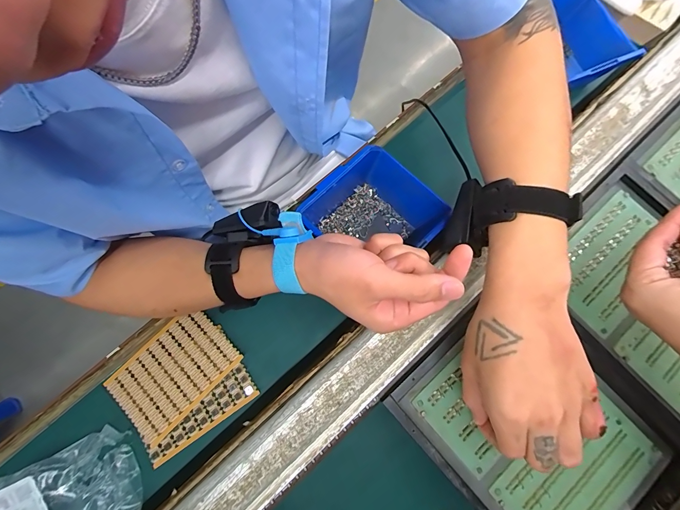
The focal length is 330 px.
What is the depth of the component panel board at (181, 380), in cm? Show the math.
Opposite edges: (127, 416), (221, 328)
Actual size ≈ 13.9 cm
Size in pixels = √((221 - 127)² + (416 - 328)²) = 129 px
Depth = focal length × actual size / size in pixels = 330 × 13.9 / 129 = 35.6 cm
